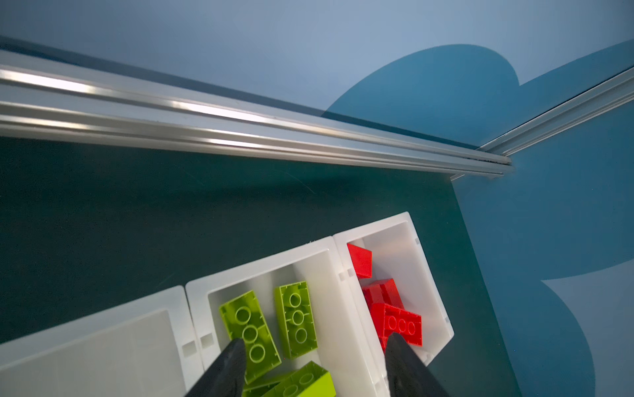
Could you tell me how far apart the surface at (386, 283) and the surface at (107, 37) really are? 33.8 centimetres
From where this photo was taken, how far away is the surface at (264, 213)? 24.9 centimetres
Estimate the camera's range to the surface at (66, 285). 15.9 centimetres
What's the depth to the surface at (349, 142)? 25.5 centimetres
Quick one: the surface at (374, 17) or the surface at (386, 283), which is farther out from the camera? The surface at (386, 283)
